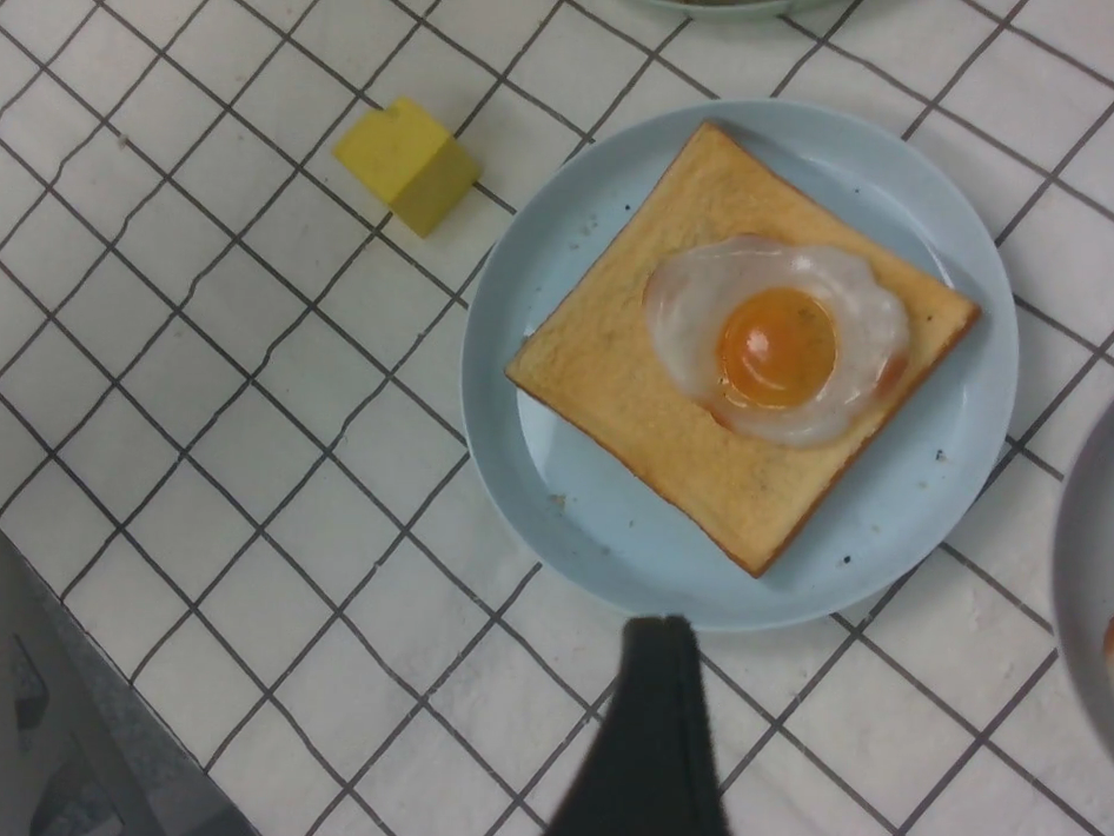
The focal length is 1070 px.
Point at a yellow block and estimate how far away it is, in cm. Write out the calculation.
Pixel: (399, 151)
Endpoints: (363, 117), (455, 204)
Size in the image = √((455 − 363)² + (204 − 117)²) = 127 px
True size ≈ 4.7 cm
Depth = focal length × true size ÷ size in the image = 1070 × 4.7 ÷ 127 = 39.6 cm
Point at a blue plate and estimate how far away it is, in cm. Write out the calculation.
Pixel: (588, 516)
Endpoints: (463, 365), (1016, 365)
Size in the image = 1016 − 463 = 553 px
True size ≈ 18.5 cm
Depth = focal length × true size ÷ size in the image = 1070 × 18.5 ÷ 553 = 35.8 cm
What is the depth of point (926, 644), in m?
0.34
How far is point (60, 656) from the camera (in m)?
0.51
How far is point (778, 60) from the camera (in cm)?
40.0
